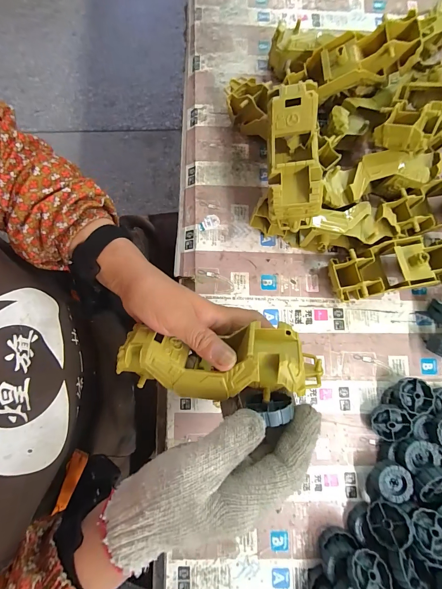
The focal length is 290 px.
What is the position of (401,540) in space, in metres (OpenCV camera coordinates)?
(0.176, 0.244, 0.307)

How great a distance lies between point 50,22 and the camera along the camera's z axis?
4.533 feet

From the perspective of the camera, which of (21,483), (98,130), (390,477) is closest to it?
(21,483)

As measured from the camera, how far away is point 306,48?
1.354ft

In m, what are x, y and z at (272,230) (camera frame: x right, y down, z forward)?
(0.062, -0.081, 0.379)

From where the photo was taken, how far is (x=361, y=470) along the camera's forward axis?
1.173ft

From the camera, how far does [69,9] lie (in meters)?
1.391

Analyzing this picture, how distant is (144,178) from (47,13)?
1069 millimetres

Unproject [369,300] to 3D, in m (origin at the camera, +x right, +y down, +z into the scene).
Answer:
(0.185, 0.008, 0.392)

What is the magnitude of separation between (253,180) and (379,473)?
15.08 inches

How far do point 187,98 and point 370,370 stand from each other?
1.504ft

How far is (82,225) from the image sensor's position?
27.8cm

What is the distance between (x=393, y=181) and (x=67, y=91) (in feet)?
4.896

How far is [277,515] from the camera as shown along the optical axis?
0.341m

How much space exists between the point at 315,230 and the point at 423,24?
0.258m

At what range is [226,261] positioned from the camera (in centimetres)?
38.5

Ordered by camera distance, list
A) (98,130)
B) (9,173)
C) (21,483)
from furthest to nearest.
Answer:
(98,130) > (9,173) > (21,483)

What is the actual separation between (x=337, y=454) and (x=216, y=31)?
635 mm

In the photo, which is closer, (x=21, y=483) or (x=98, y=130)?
(x=21, y=483)

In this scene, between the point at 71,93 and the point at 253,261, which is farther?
the point at 71,93

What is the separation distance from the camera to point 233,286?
1.245 feet

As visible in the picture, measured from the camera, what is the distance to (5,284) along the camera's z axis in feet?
0.775

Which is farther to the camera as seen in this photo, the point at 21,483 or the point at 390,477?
the point at 390,477
